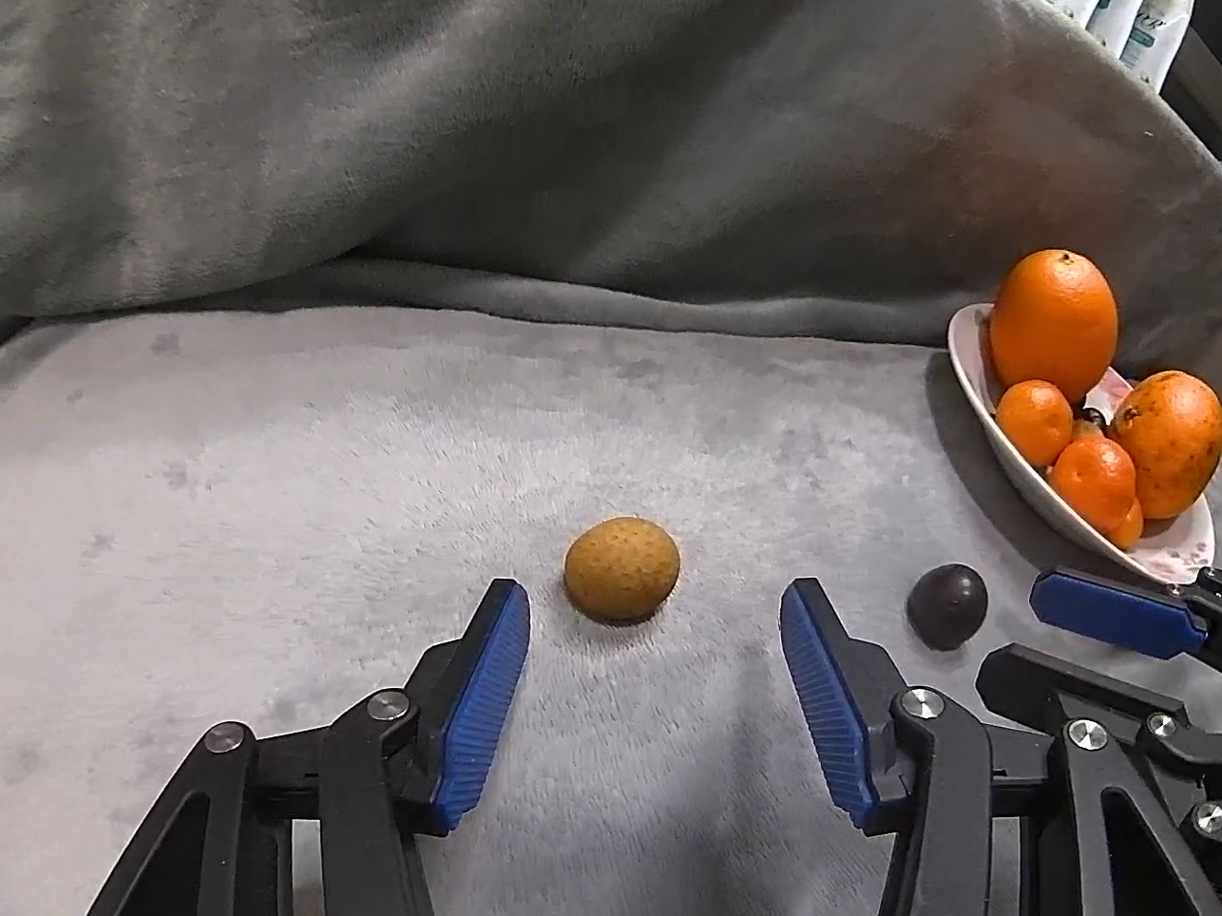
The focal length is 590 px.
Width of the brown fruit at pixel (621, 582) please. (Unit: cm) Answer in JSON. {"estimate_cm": 2.8}
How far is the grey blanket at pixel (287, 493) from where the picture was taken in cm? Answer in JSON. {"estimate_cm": 14.1}
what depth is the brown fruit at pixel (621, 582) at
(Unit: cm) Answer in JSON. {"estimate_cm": 13.3}
